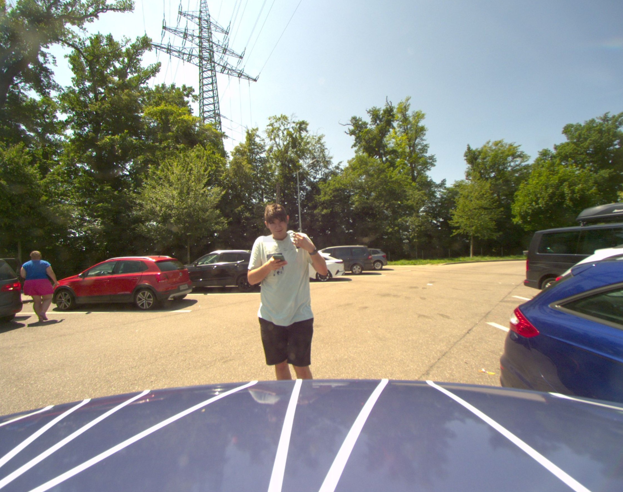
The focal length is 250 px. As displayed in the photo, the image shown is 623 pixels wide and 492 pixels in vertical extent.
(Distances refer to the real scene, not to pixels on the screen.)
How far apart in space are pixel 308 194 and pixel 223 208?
11.3m

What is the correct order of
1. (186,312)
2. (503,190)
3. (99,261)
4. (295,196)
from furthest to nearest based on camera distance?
(503,190) → (295,196) → (99,261) → (186,312)

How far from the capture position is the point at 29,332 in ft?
17.6

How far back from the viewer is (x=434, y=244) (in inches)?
1399

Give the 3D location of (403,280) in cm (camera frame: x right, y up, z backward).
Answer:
(460, -172, -1292)

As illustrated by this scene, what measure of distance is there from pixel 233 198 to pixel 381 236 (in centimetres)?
1718

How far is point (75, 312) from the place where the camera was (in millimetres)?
7127

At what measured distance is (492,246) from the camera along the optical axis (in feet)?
124

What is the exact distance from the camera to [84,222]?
2062 centimetres

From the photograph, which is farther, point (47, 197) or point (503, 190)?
point (503, 190)

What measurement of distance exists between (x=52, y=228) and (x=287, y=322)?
53.5 ft

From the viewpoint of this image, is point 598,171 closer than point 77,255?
No

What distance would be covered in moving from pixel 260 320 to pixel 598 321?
2068mm

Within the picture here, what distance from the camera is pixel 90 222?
739 inches

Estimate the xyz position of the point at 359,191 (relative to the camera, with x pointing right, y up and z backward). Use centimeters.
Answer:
(543, 611, -2928)

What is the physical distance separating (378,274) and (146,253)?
18258mm

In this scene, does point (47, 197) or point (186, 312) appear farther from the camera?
point (47, 197)

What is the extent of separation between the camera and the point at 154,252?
66.4 ft

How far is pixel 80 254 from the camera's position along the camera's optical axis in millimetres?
18086

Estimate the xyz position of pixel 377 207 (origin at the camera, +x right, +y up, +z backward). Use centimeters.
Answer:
(703, 413, -2776)

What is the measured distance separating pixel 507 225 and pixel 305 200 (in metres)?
32.3

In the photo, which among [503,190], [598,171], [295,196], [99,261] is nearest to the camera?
[99,261]

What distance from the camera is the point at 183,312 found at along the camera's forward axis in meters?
6.92
